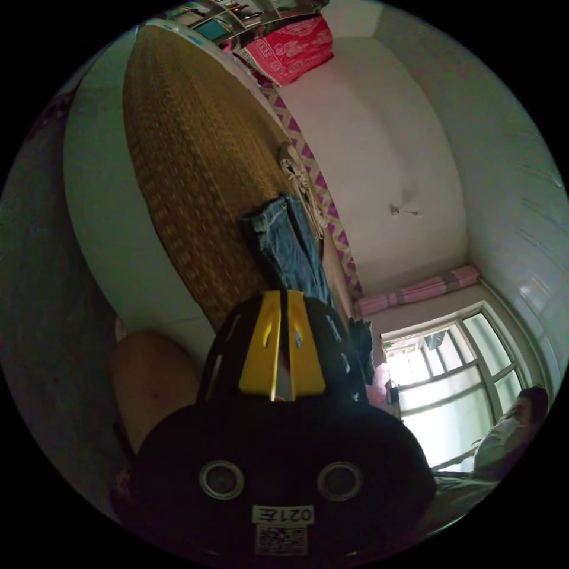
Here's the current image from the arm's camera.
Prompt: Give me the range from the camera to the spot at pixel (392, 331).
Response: 2.46 meters

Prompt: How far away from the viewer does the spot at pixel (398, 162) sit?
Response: 1.73 meters

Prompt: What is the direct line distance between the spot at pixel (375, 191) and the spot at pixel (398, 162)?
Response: 0.64 meters

